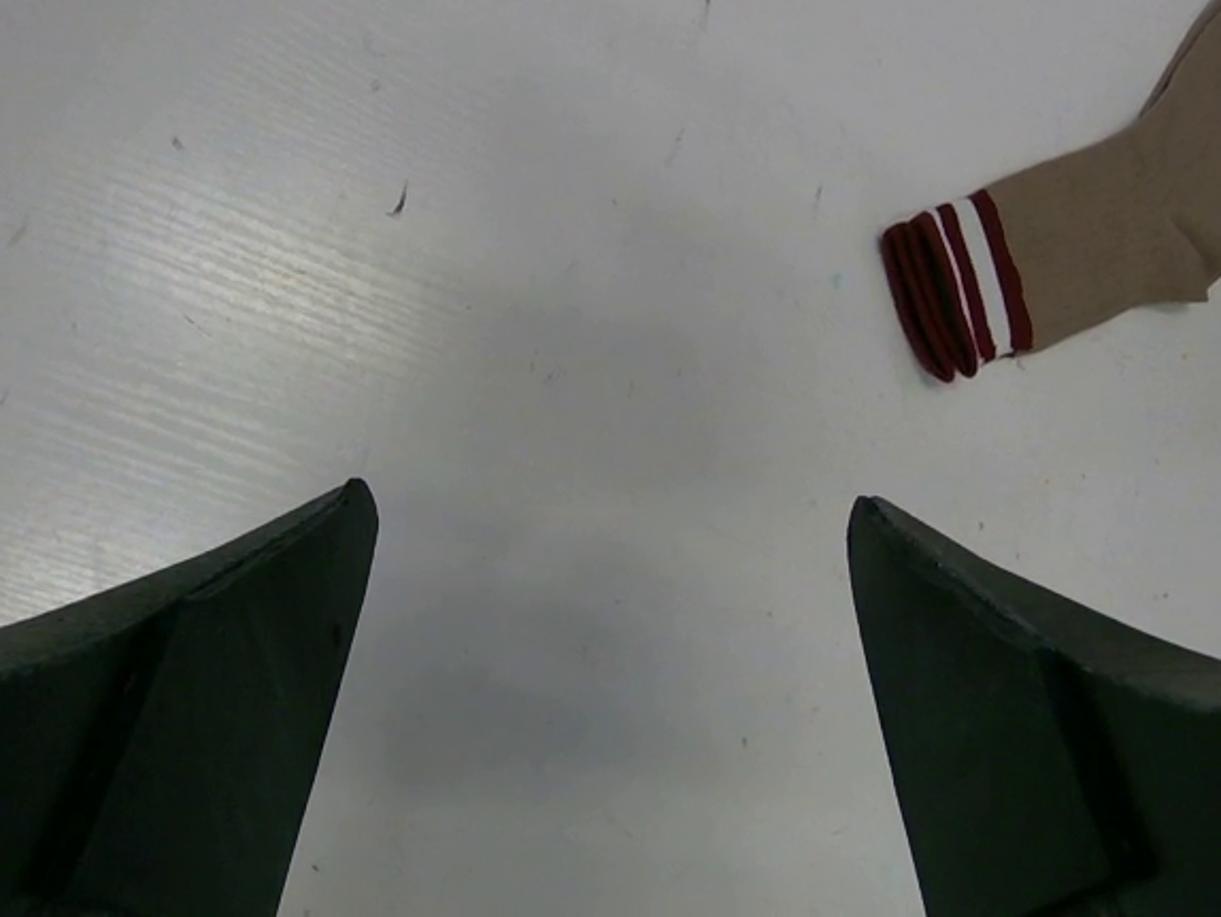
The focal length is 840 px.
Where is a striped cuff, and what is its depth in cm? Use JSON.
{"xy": [947, 258], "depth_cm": 34.2}
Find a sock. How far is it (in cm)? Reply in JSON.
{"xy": [1111, 226], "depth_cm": 38.6}
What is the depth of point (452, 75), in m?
0.290
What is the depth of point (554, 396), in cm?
30.3
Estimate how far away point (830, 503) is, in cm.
34.3
